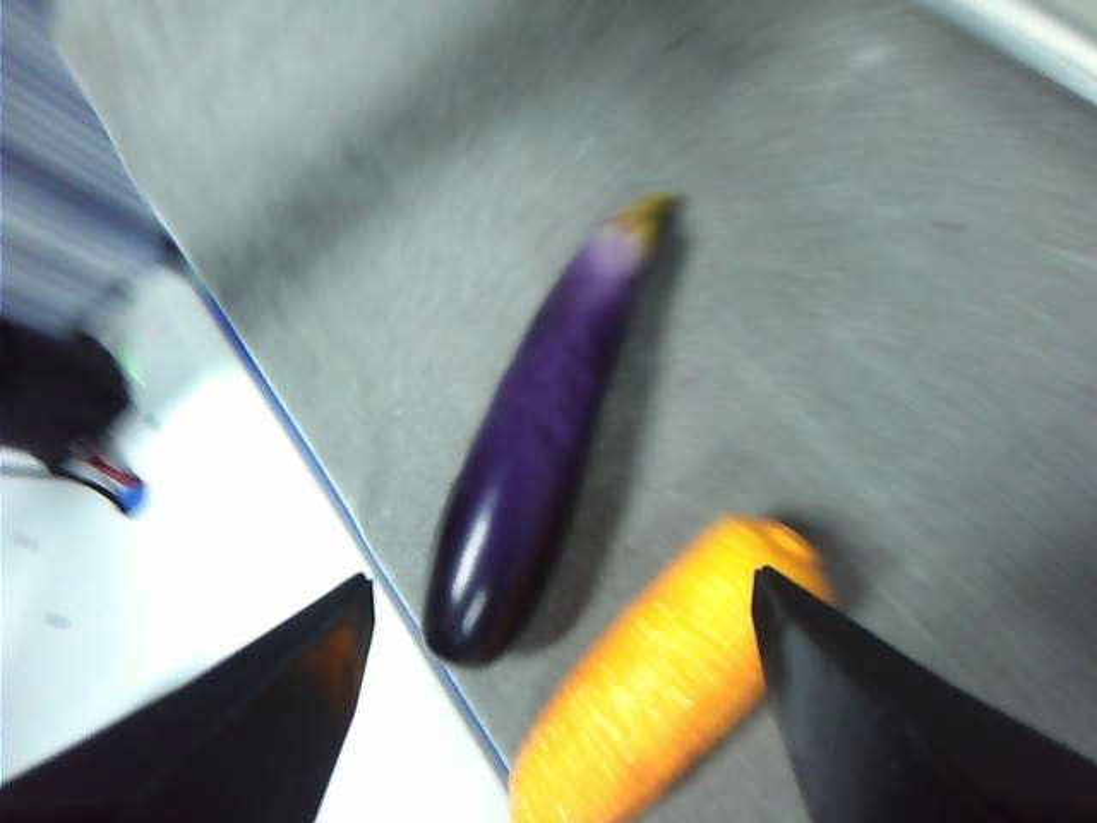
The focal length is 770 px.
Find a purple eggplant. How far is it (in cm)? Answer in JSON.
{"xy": [508, 506], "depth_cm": 26.8}
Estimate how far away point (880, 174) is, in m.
0.293
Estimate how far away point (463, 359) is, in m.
0.339
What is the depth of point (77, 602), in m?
0.384
